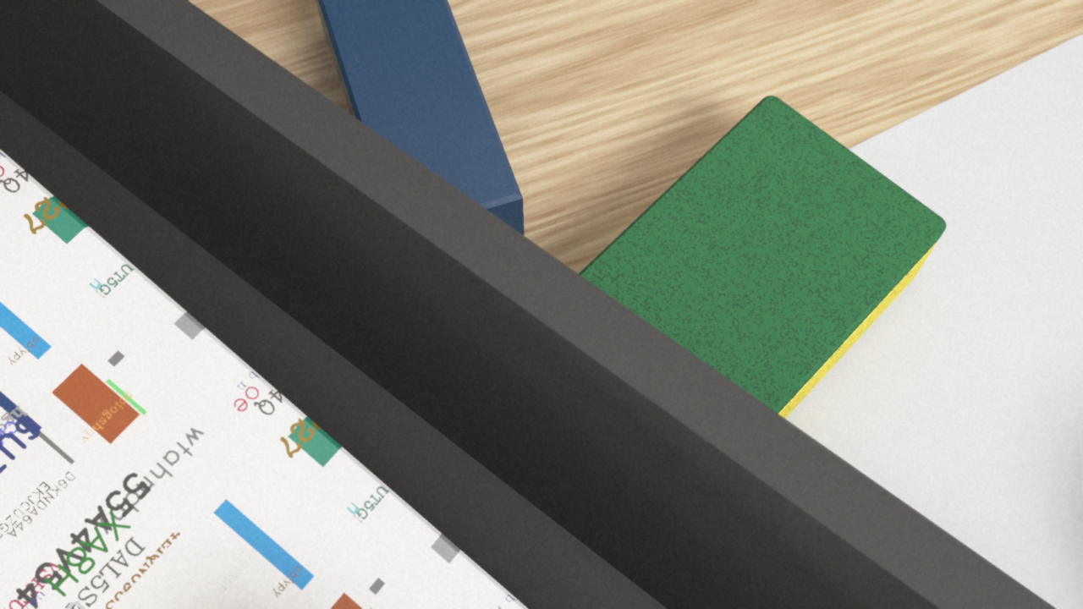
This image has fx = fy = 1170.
Estimate the distance between the camera and the sponge seen at (770, 254).
29.7 cm
Which is the far one, the spot at pixel (915, 379) or the spot at pixel (606, 387)?
The spot at pixel (915, 379)
Would you say the spot at pixel (604, 598) is behind the spot at pixel (28, 168), depth-wise, from the camera's view?
No
please estimate depth for the spot at pixel (43, 114)
33.4 cm
Distance of the spot at pixel (115, 385) from the lens?
21.0 cm
Camera distance of the spot at pixel (452, 50)?
31.3 cm
